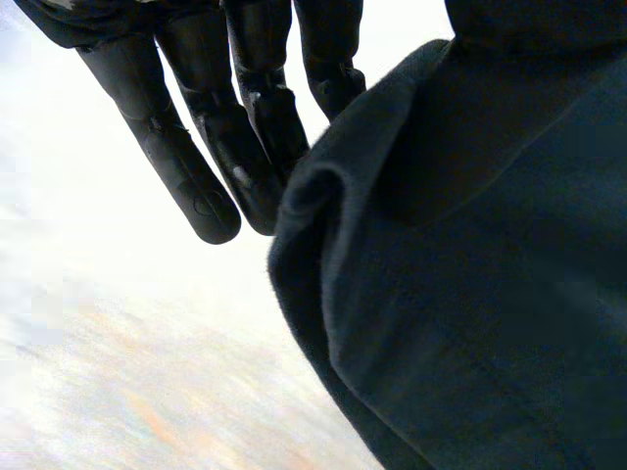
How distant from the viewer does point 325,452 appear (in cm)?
58.4

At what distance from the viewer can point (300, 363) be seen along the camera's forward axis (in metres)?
0.62
